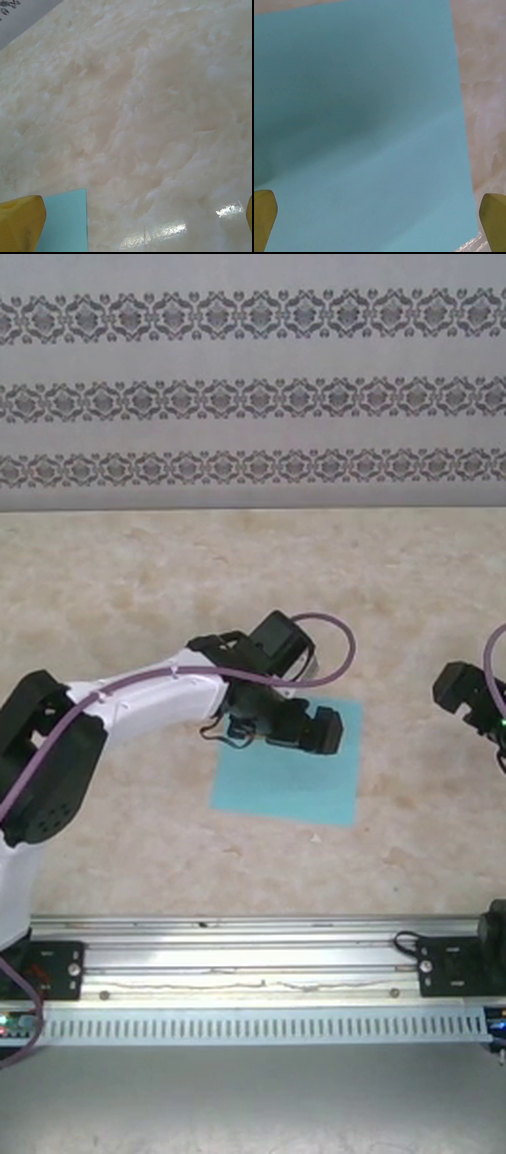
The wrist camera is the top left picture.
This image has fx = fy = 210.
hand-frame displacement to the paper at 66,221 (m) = left: 0.098, down: 0.143 and forward: 0.112
